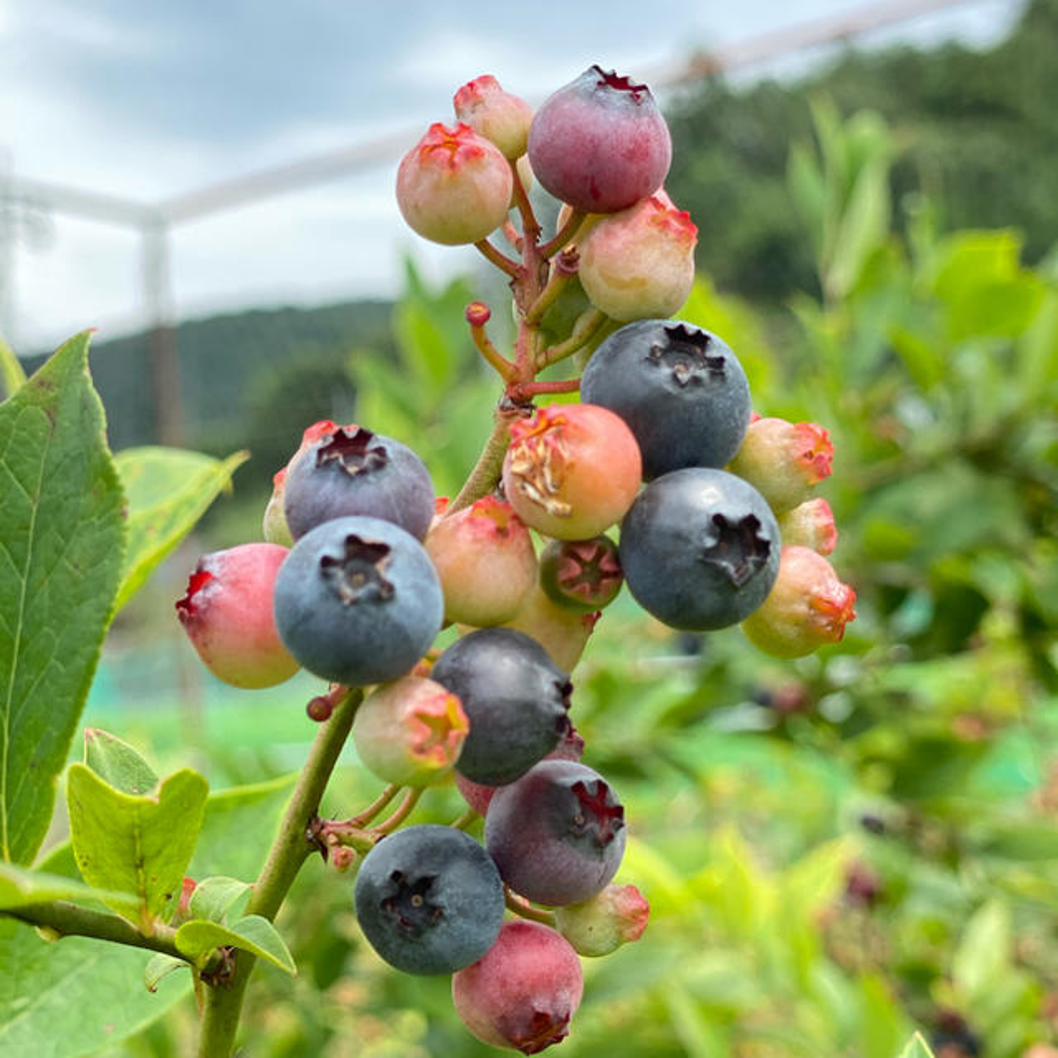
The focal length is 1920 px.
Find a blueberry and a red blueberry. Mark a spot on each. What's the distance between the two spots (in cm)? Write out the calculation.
Blueberry: pixel (357, 600), depth ≈ 16.9 cm
Red blueberry: pixel (237, 615), depth ≈ 18.6 cm
Difference across the image ≈ 1.3 cm
Depth difference = 18.6 - 16.9 = 1.7 cm
Distance = √(difference across the image² + depth difference²) = √(1.3² + 1.7²) = 2.1 cm
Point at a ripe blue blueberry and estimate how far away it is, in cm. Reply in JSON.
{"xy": [671, 392], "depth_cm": 18.4}
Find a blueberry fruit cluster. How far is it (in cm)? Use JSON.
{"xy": [528, 556], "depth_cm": 18.2}
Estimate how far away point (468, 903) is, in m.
0.184
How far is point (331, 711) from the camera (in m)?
0.183
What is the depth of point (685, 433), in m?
0.187
